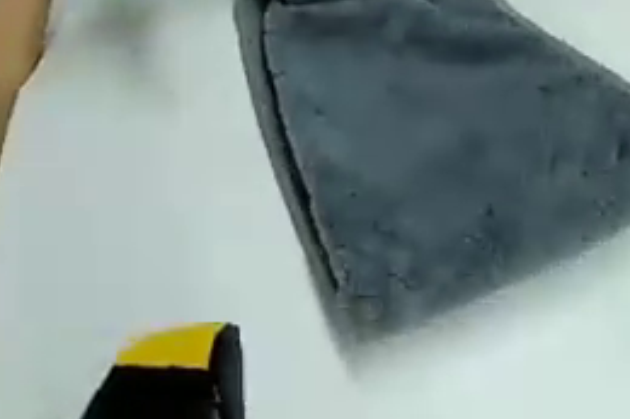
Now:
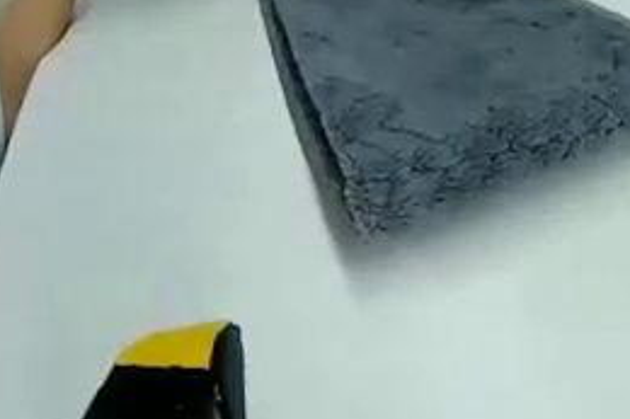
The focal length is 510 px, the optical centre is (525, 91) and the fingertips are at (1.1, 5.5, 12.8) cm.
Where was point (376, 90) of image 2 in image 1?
[368, 180]
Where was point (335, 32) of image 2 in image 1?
[326, 99]
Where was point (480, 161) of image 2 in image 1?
[474, 267]
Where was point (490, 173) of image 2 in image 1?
[484, 273]
